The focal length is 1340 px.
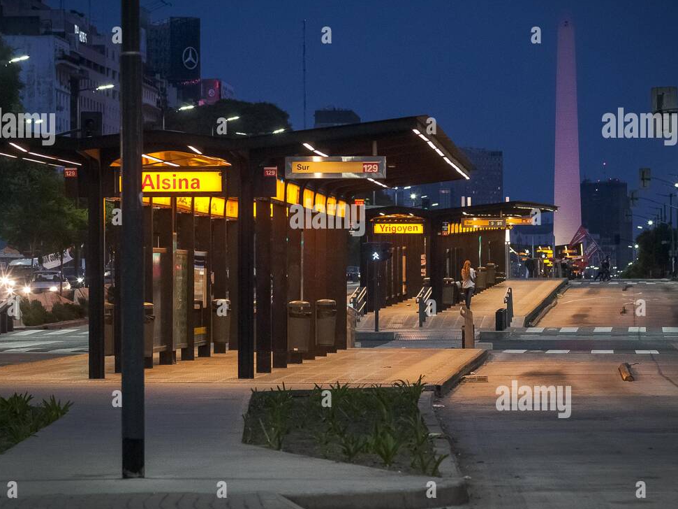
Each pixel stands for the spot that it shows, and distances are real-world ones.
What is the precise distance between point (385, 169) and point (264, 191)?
231 centimetres

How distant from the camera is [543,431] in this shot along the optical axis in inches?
658

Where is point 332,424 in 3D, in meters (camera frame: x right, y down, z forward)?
(-0.08, 1.91, 15.10)

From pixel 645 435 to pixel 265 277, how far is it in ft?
32.7

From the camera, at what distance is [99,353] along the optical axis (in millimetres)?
23329

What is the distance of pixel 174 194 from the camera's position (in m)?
23.9

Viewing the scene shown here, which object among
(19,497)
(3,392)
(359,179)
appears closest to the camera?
(19,497)

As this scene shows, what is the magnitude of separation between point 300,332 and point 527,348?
11.5 meters

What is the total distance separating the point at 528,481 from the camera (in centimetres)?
1251

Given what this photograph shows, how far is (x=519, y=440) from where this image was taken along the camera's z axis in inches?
624

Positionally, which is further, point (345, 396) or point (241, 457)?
point (345, 396)

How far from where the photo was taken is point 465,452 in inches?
581

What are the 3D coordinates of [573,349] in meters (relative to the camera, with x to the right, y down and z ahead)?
(6.22, 2.53, 35.62)

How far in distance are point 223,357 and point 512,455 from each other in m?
15.0

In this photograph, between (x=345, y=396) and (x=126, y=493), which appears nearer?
(x=126, y=493)

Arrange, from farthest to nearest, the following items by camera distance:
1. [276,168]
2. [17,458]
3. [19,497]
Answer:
[276,168] → [17,458] → [19,497]

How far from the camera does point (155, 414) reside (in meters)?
17.1

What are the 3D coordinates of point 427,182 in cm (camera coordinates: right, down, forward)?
(229, -187, 3473)

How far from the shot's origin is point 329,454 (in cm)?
1342

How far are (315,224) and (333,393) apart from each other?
37.3 ft

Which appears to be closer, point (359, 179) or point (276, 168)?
point (276, 168)

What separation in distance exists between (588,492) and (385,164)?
39.2 feet

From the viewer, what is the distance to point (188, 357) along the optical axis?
90.6ft
